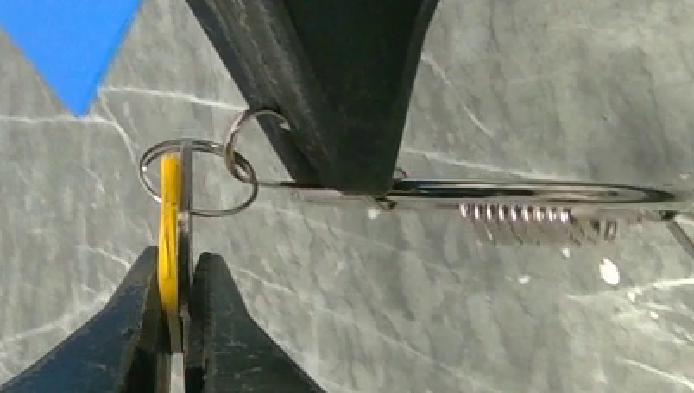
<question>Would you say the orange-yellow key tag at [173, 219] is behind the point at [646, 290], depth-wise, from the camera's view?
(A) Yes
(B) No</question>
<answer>(B) No</answer>
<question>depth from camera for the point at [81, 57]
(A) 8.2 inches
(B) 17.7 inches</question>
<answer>(B) 17.7 inches</answer>
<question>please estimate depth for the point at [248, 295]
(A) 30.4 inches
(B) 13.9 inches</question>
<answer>(B) 13.9 inches</answer>
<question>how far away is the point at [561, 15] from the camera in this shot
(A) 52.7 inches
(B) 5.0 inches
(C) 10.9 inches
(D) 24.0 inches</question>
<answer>(C) 10.9 inches</answer>
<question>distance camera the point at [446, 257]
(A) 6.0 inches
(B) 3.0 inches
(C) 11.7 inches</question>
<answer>(C) 11.7 inches</answer>
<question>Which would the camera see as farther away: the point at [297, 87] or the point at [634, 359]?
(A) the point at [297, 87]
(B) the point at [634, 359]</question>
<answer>(B) the point at [634, 359]</answer>
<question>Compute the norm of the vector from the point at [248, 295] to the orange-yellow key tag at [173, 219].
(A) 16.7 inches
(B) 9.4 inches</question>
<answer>(B) 9.4 inches</answer>
